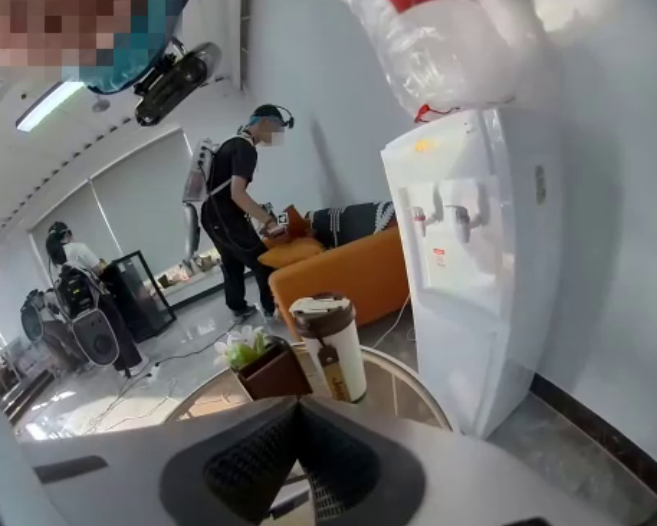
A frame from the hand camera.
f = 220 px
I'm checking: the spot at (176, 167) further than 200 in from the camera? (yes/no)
No.
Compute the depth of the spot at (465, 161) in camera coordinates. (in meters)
0.325 m.
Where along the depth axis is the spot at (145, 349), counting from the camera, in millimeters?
1789 mm.
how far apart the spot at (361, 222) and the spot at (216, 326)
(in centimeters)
166.8 cm.
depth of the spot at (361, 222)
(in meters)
1.270 m.
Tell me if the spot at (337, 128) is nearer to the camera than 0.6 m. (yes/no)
No.
